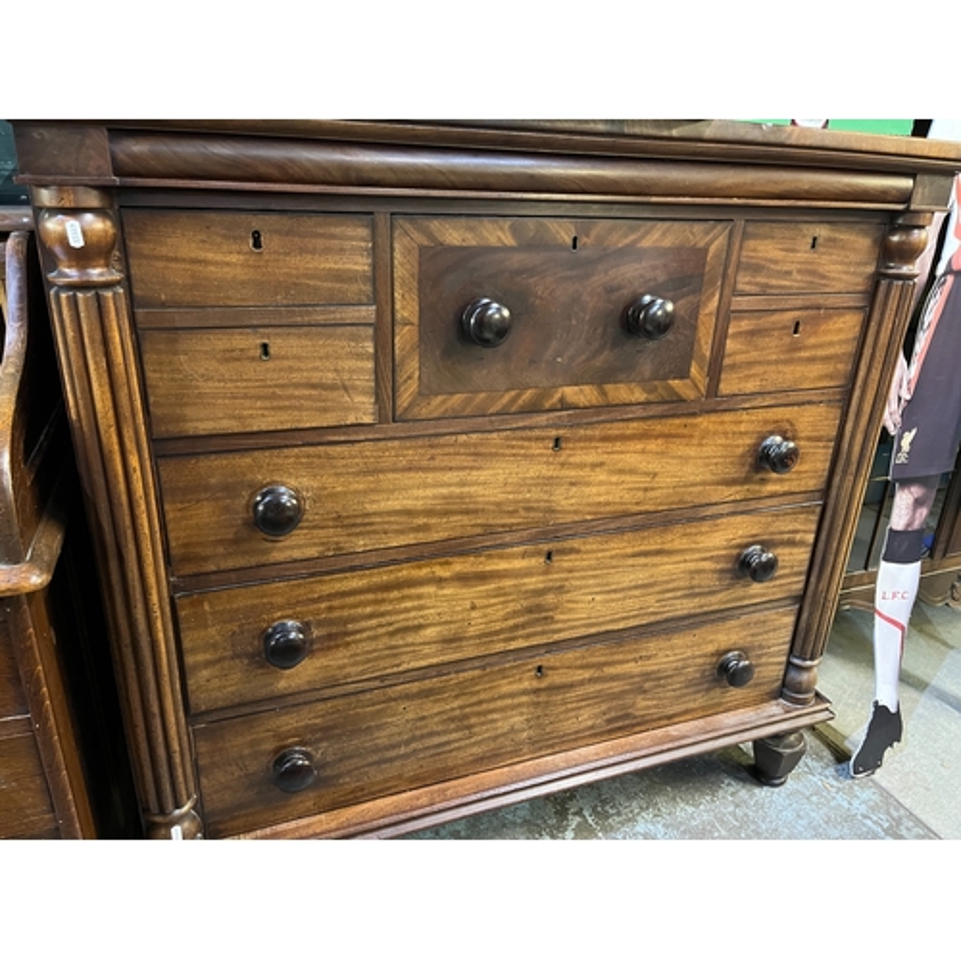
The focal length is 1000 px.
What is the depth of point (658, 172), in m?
1.38
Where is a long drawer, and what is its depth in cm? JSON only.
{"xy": [475, 485], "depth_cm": 146.9}
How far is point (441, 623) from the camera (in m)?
1.53
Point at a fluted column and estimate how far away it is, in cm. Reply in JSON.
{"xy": [122, 494], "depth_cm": 124.8}
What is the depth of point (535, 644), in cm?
162.5
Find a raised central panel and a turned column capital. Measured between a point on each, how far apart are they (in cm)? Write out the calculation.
Raised central panel: pixel (552, 314), depth ≈ 141.9 cm
Turned column capital: pixel (77, 235), depth ≈ 114.7 cm
Gap in the image plane ≈ 56.8 cm
Depth gap = 141.9 - 114.7 = 27.2 cm
Straight-line distance = √(gap in the image plane² + depth gap²) = √(56.8² + 27.2²) = 63.0 cm
